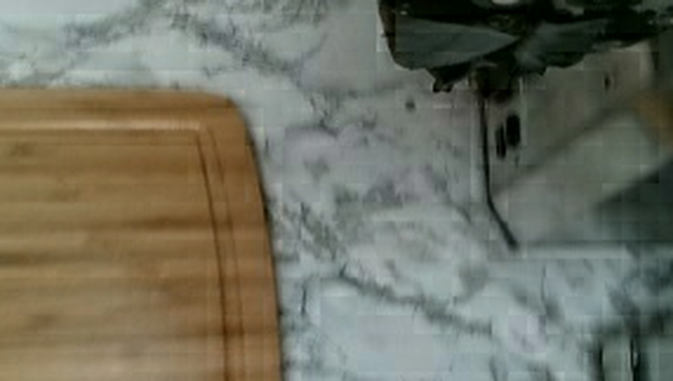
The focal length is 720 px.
- Looking at this photo, what's the depth of the spot at (427,285)?
a) 38 cm b) 25 cm
- a) 38 cm
- Which of the spot at (620,243) and the spot at (83,224) is at the front, depth-wise?
a) the spot at (83,224) b) the spot at (620,243)
- a) the spot at (83,224)
- What's the z-distance of the spot at (641,102) from the camera?
a) 13 cm b) 25 cm
- b) 25 cm
- Give the depth of the spot at (509,139) relative to the camera.
a) 70 cm b) 143 cm c) 35 cm d) 17 cm
- c) 35 cm
- Distance between the spot at (584,379) and the spot at (620,243) please
a) 8 cm b) 4 cm c) 2 cm
- a) 8 cm
- Length of the straight line joining the spot at (427,285) and the spot at (509,139)?
a) 9 cm b) 14 cm
- a) 9 cm
